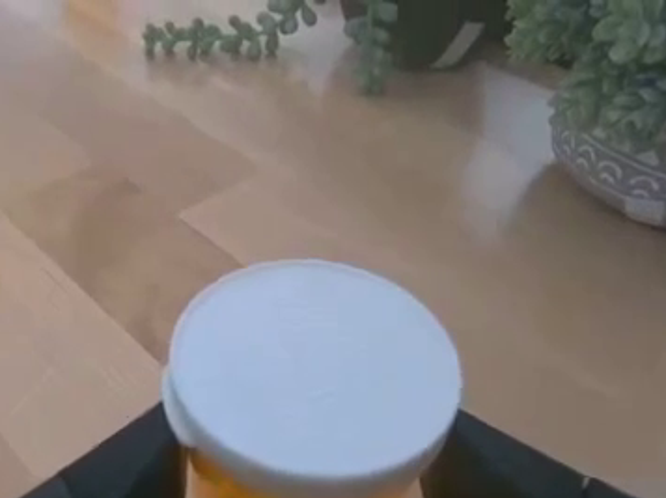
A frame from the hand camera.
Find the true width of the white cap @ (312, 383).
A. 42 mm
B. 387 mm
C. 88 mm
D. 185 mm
A
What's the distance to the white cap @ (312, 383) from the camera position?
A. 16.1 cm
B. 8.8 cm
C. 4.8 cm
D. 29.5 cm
B
